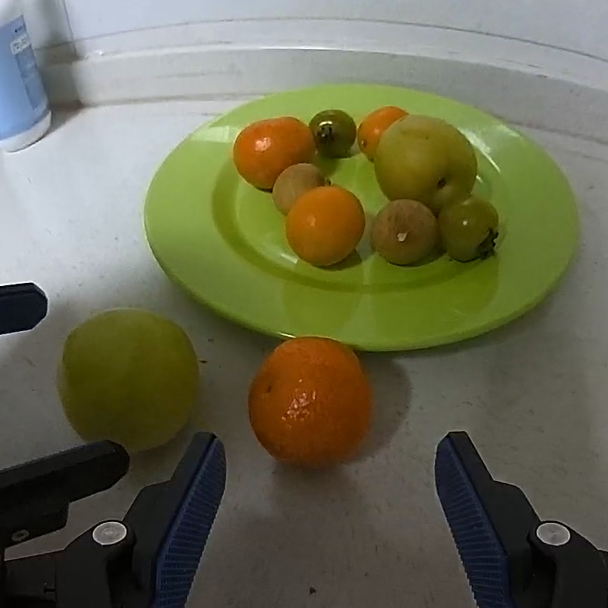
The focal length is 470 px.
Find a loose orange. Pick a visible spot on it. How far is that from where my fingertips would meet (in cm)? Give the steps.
Where the fingertips would meet: at (333, 445), depth ≈ 12.9 cm
Loose orange: at (310, 402), depth ≈ 13.4 cm
Ahead = object depth - fingertip depth = 13.4 - 12.9 = 0.5 cm
Right of the fingertips ≈ -0.6 cm
Down from the fingertips ≈ -1.1 cm
Straight-line distance = √(ahead² + right² + down²) = √(0.5² + (-0.6)² + (-1.1)²) = 1.3 cm
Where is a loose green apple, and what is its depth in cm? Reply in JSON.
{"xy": [129, 389], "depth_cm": 13.1}
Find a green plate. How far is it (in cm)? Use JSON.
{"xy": [202, 255], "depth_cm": 20.2}
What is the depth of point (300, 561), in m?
0.135
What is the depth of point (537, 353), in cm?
18.4
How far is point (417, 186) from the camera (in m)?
0.204
